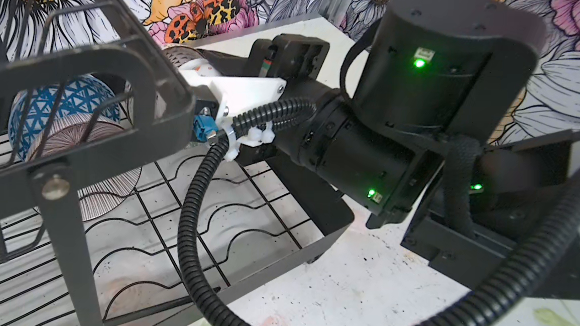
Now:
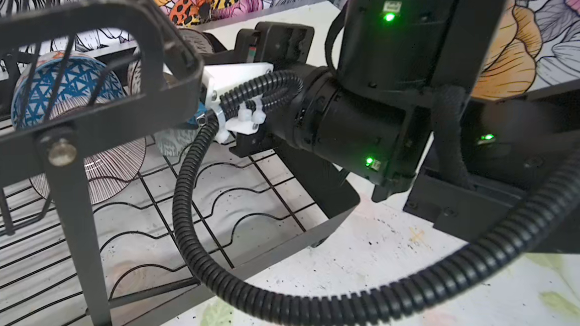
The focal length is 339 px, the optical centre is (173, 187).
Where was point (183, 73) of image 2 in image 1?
[176, 106]
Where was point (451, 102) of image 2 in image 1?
moved
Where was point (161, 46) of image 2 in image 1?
[153, 84]
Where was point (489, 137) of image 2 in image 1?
moved
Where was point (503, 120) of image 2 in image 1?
moved
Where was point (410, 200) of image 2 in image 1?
moved
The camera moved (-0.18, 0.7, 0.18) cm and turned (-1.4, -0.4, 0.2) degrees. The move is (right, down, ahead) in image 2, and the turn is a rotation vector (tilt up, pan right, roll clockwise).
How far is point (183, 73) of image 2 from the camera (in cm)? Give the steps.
Match in image 1: (176, 106)
Lens distortion: small, but non-square pixels can throw off triangulation
Depth by eye ≈ 11.8 cm
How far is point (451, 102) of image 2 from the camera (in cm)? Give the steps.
Match in image 1: it moved, so can't triangulate
Depth by eye ≈ 17.4 cm
